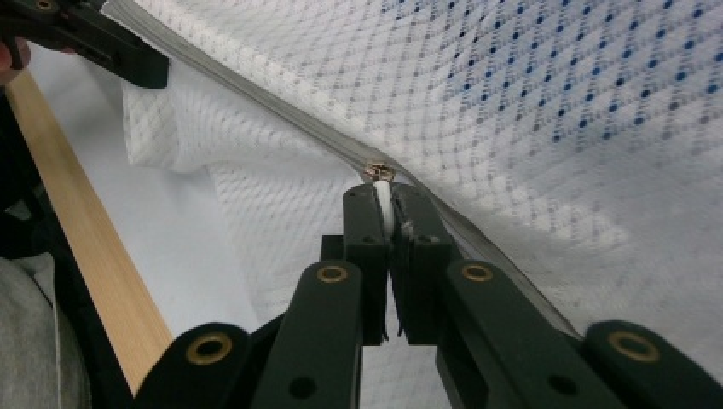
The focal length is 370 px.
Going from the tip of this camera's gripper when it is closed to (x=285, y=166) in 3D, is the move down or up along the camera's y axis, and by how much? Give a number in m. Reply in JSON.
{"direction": "up", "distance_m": 0.025}

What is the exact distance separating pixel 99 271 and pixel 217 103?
0.15 m

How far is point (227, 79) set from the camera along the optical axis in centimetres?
15.8

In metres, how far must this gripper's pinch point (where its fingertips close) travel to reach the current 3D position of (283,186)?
0.09

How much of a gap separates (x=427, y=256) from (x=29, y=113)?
411 mm

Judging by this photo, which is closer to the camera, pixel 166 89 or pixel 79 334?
pixel 166 89

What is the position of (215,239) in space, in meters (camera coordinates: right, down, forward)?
(-0.076, 0.019, 0.193)

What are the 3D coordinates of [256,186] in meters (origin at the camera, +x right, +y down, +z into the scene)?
(-0.054, -0.009, 0.191)

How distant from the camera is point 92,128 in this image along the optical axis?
270mm

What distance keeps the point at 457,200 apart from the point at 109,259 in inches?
9.06

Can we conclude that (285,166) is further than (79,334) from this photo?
No

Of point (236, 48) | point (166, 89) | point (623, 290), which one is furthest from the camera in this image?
point (166, 89)

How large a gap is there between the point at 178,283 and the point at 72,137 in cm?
17.4

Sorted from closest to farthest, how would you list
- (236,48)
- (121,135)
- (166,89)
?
(236,48), (166,89), (121,135)

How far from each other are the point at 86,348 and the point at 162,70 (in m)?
0.20

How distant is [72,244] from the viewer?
261mm

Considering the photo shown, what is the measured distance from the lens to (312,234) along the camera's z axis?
0.17 meters

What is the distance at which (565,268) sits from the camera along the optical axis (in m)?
0.13

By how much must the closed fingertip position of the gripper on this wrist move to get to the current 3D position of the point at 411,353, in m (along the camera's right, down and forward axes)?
(0.010, 0.050, 0.027)

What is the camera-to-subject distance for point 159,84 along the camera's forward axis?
0.581ft

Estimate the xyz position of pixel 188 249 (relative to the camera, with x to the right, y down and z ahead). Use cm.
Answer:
(-9.2, 2.4, 19.8)

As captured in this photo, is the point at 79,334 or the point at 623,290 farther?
the point at 79,334

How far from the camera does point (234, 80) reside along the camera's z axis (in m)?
0.16

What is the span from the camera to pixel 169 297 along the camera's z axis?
19.2 cm

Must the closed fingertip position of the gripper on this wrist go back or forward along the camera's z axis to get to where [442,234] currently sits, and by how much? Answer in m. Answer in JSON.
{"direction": "back", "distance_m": 0.033}

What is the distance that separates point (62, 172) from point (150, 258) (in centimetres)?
15.6

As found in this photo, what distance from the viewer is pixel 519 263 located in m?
0.13
